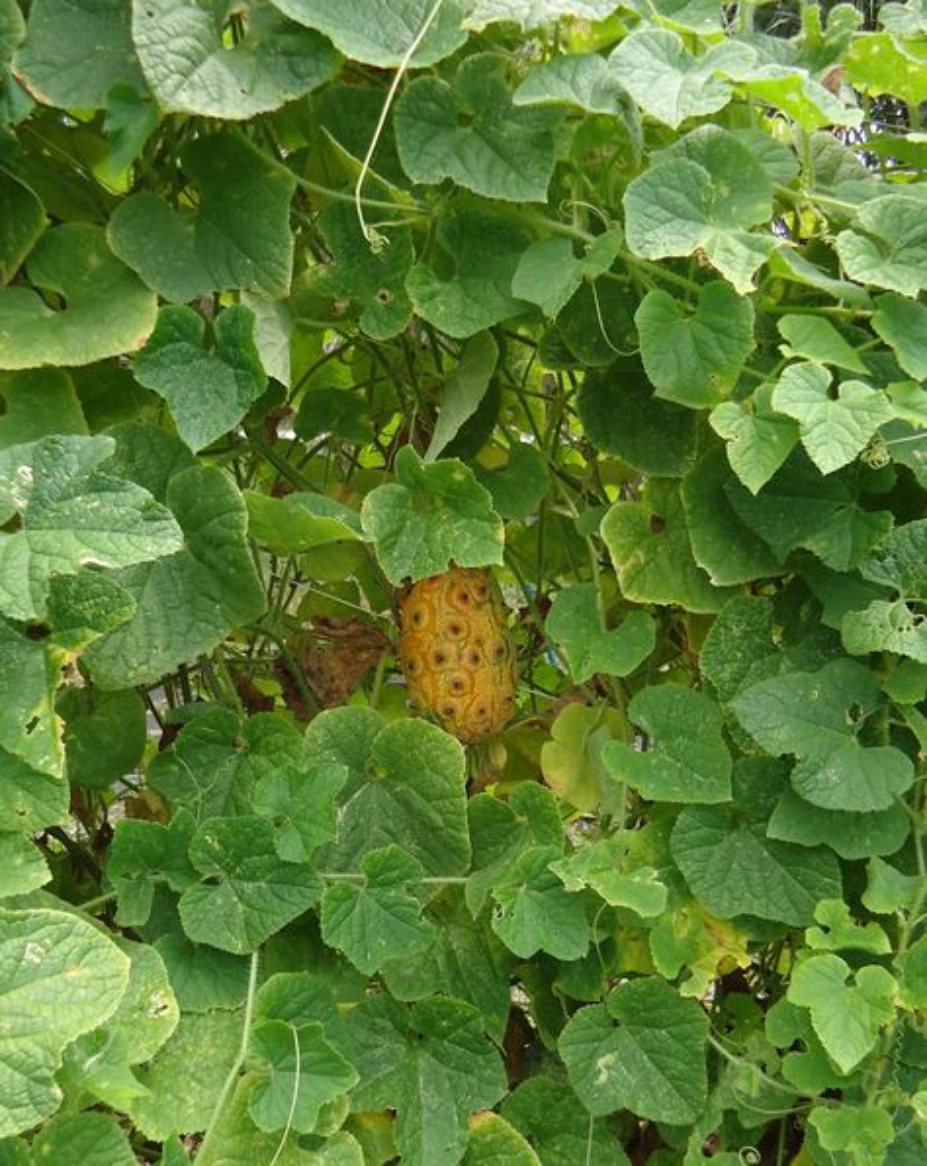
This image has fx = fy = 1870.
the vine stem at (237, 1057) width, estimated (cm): 0.5
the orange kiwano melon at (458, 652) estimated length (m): 0.117
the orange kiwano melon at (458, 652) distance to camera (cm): 124.5
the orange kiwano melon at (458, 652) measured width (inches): 2.9
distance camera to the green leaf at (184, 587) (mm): 1155
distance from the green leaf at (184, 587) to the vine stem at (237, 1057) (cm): 28.4
